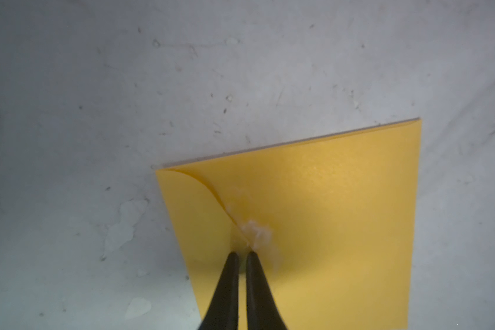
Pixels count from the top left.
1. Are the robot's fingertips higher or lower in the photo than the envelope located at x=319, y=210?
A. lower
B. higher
A. lower
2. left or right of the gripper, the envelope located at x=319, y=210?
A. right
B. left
A. right
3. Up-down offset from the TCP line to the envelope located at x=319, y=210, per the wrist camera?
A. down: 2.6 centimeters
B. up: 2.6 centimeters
B. up: 2.6 centimeters
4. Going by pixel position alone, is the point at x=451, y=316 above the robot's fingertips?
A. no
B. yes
A. no
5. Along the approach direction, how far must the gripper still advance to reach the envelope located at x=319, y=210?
0.6 centimeters
